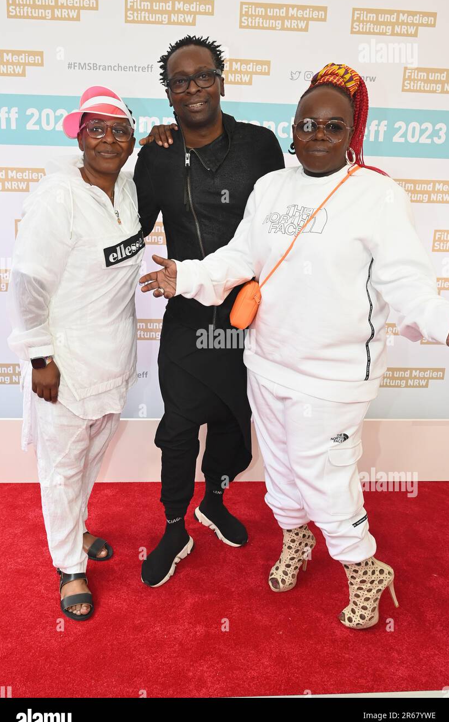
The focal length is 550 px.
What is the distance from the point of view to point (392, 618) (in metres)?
1.98

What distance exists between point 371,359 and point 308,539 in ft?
2.70

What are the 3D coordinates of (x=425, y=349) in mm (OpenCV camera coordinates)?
(1112, -65, 3045)

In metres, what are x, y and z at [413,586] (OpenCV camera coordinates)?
(0.75, 0.89, 2.17)

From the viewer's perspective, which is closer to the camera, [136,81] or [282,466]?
[282,466]

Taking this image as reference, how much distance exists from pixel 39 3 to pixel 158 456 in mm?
2207

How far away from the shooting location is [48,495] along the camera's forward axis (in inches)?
75.2

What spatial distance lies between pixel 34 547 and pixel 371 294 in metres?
1.74

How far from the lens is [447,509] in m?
2.75

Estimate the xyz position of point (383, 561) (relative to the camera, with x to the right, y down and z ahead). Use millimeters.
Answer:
(673, 848, 2318)

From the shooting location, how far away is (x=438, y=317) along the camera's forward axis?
1.43m

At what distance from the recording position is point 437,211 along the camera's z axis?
113 inches

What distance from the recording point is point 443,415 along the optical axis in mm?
3153

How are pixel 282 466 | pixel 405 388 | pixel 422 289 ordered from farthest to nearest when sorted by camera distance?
pixel 405 388, pixel 282 466, pixel 422 289

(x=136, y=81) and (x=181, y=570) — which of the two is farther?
(x=136, y=81)

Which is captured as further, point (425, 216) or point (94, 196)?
point (425, 216)

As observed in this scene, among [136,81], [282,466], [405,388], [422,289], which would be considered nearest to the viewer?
[422,289]

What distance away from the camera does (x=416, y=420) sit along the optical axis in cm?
294

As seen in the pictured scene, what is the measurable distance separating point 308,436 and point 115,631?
0.96 metres

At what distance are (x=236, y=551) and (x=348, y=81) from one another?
5.96 ft

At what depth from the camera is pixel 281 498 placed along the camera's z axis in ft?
6.49

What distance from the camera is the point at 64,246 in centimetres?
168

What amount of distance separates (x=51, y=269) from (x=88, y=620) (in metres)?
1.23
